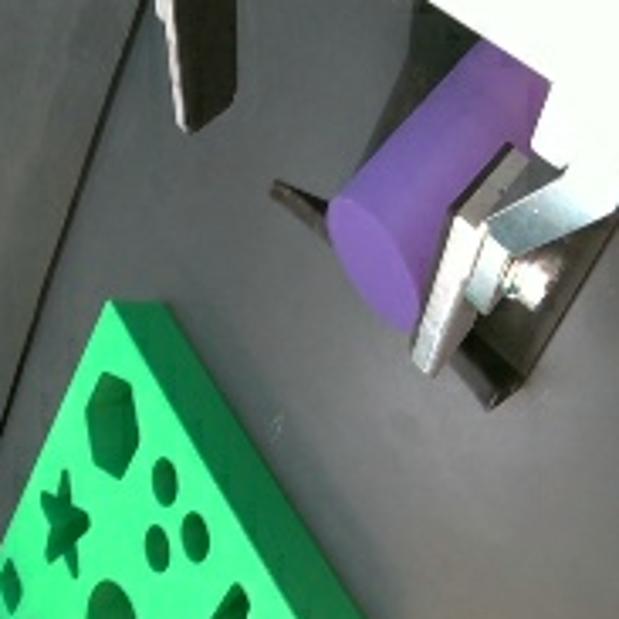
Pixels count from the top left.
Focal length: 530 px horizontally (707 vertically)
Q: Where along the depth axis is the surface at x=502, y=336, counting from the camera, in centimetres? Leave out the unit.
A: 26.1
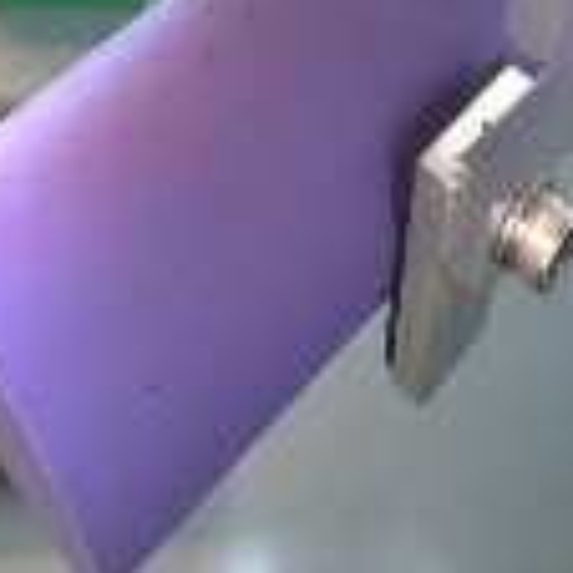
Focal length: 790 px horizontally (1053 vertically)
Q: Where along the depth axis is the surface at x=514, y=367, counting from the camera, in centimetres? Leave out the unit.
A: 33.7
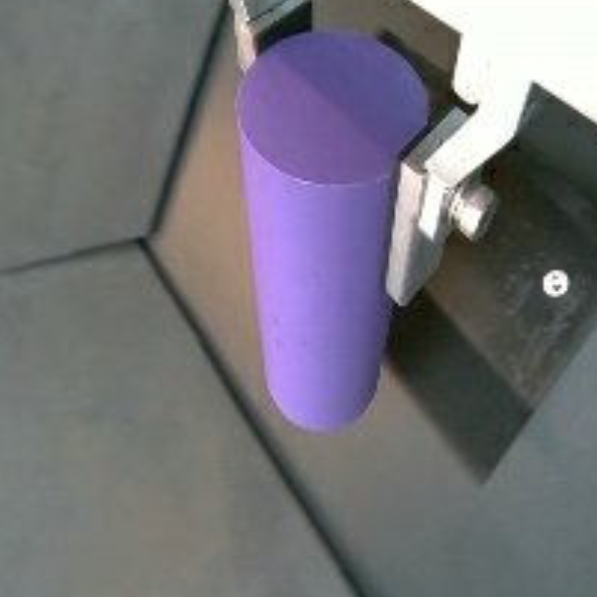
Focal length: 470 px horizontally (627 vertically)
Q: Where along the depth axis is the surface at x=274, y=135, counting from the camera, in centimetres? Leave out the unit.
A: 11.5
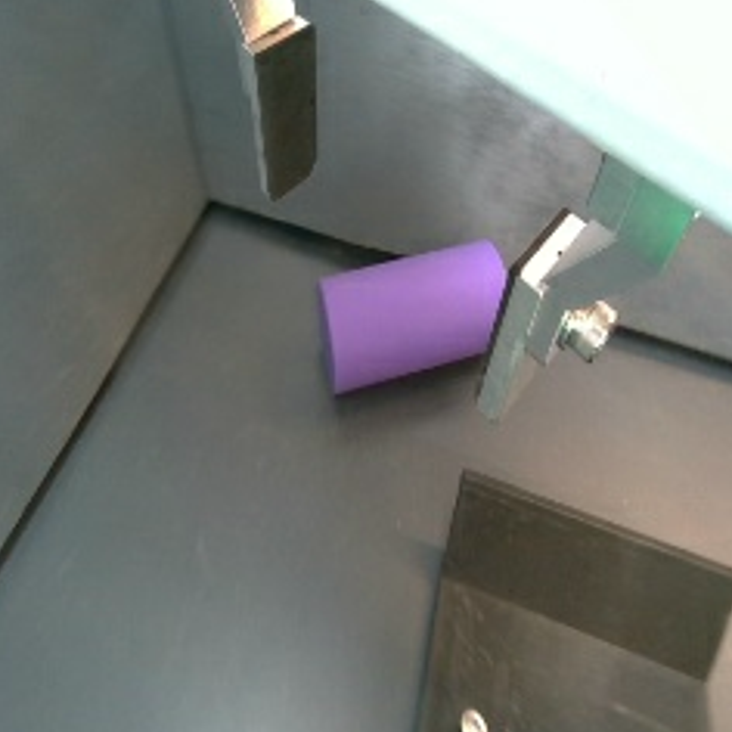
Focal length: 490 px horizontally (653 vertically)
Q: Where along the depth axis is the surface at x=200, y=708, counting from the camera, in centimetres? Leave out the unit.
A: 20.8
